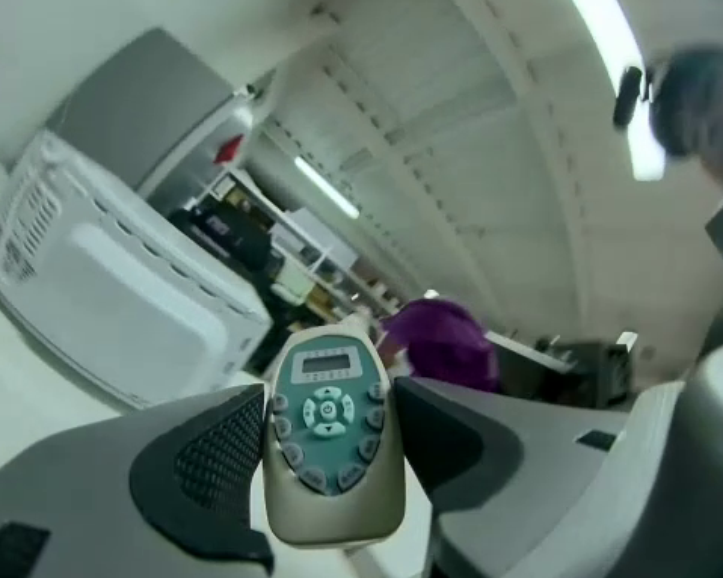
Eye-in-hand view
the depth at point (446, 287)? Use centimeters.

About 491.4 centimeters from the camera.

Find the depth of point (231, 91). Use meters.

Estimated at 0.545 meters.

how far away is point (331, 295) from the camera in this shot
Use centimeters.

393.9 centimeters, roughly.

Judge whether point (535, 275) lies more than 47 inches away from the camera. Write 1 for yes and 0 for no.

1

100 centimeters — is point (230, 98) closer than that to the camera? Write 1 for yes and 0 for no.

1

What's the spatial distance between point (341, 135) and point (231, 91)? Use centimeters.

235.9 centimeters

